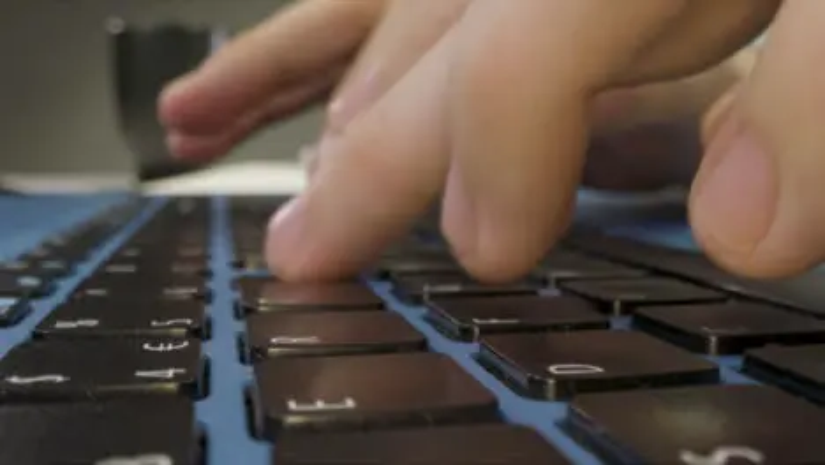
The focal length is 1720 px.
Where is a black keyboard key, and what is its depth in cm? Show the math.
Pixel: (367, 393)
Opposite edges: (252, 397), (490, 393)
Size in the image = √((490 − 252)² + (397 − 393)²) = 238 px
Actual size ≈ 1.6 cm
Depth = focal length × actual size ÷ size in the image = 1720 × 1.6 ÷ 238 = 11.6 cm
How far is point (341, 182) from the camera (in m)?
0.162
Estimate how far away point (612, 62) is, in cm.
12.6
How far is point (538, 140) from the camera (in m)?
0.129
